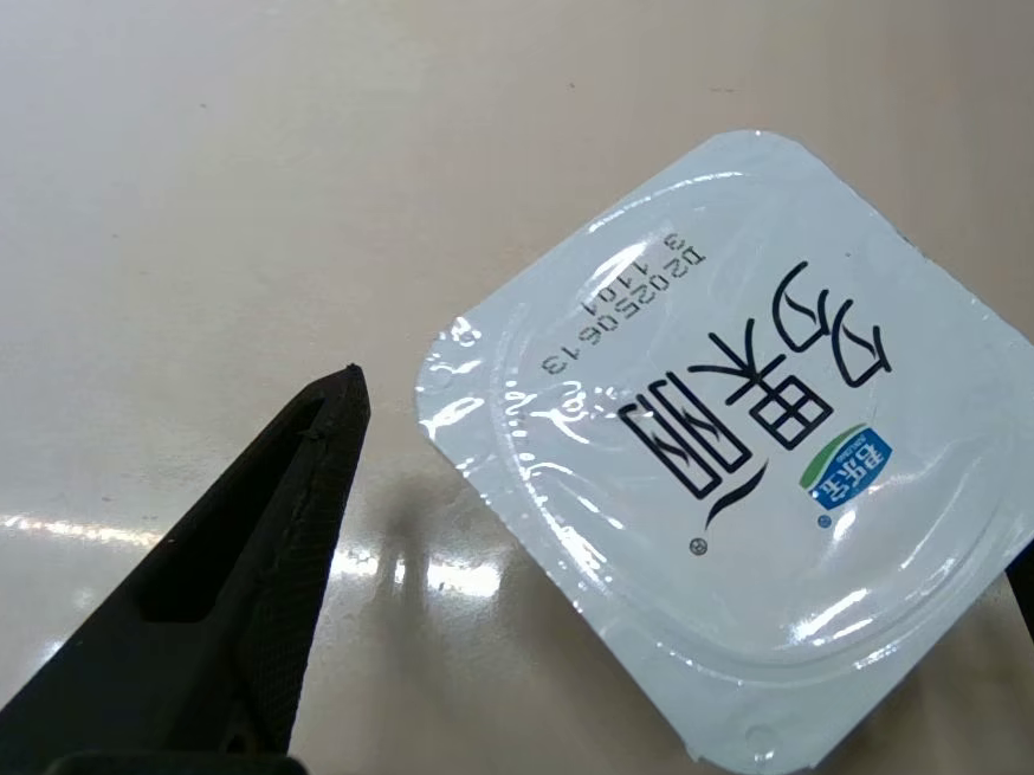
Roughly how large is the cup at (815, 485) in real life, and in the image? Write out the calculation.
Real size ≈ 6.4 cm
Edges: (595, 219), (941, 637)
Size in the image = √((941 - 595)² + (637 - 219)²) = 543 px
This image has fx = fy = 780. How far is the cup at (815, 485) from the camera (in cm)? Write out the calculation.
Depth = focal length × real size / size in the image = 780 × 6.4 / 543 = 9.2 cm
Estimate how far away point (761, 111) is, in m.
0.195
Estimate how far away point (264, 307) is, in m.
0.166
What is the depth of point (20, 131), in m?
0.185
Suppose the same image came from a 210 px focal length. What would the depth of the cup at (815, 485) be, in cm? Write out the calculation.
Depth = focal length × real size / size in the image = 210 × 6.4 / 543 = 2.5 cm
